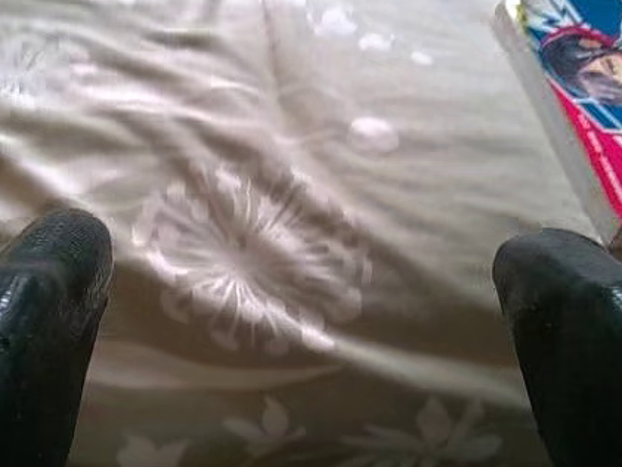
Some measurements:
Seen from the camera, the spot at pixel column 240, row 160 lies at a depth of 23.2 centimetres.
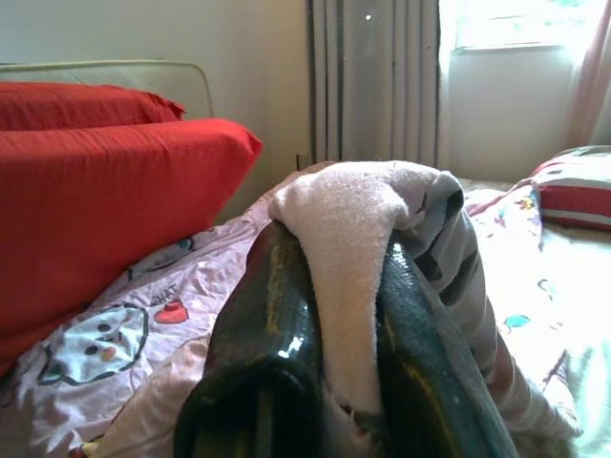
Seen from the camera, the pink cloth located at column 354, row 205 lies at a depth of 7.1 centimetres.
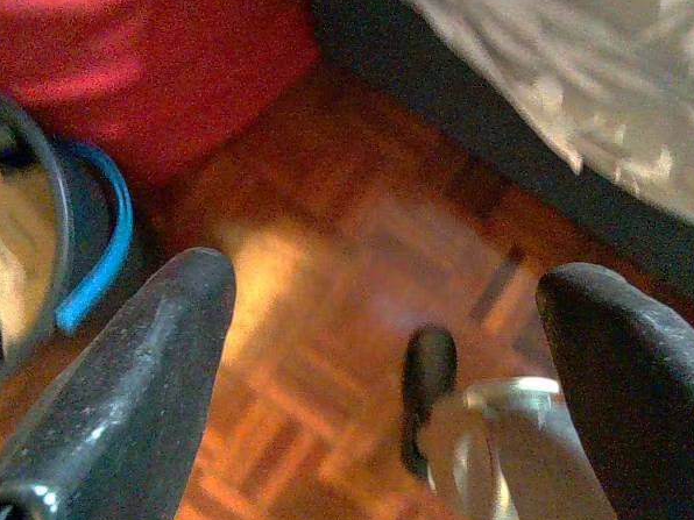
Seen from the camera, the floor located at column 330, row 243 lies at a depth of 65.9 centimetres.
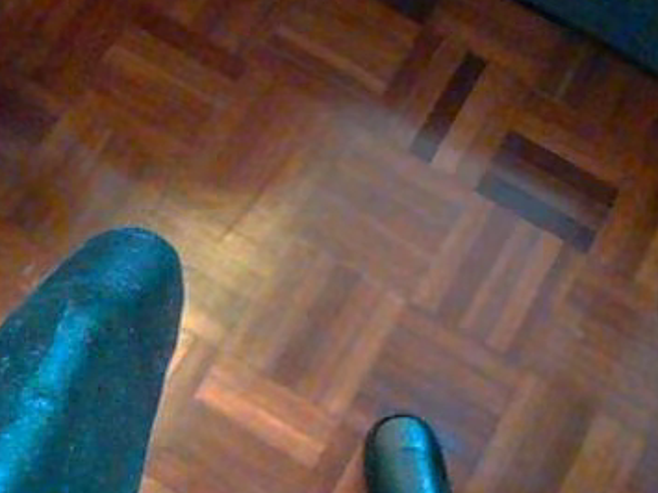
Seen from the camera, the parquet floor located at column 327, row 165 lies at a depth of 71.8 centimetres.
